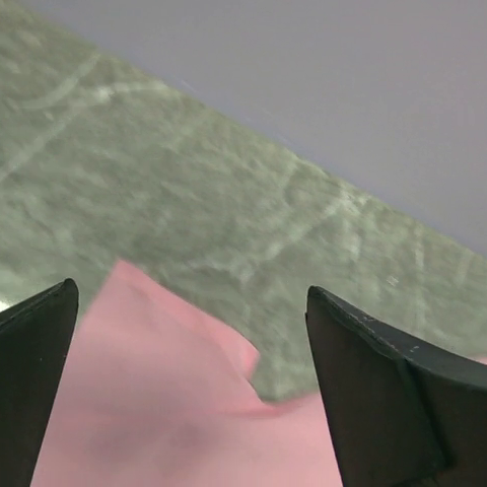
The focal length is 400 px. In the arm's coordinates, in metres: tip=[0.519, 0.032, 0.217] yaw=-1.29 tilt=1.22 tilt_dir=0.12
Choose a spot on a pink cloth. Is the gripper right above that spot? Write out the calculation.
Pink cloth: at (159, 408)
Spot straight below the gripper: (103, 332)
Gap right in the picture ≈ 0.051 m
Gap up in the picture ≈ -0.058 m
Picture right, in the arm's axes = (cos(yaw), sin(yaw)) = (cos(-1.29), sin(-1.29)) = (0.277, -0.961)
Picture up, in the arm's axes = (-sin(yaw), cos(yaw)) = (0.961, 0.277)
Move = gap right × picture right + gap up × picture up = 0.051 × (0.277, -0.961) + (-0.058) × (0.961, 0.277) = (-0.042, -0.065) m
Goal = tip + move = (0.519, 0.032) + (-0.042, -0.065) = (0.477, -0.033) m
Length of the move = √((-0.042)² + (-0.065)²) = 0.077 m
Lined up (within 0.02 m)? 0.077 ≥ 0.02, so no
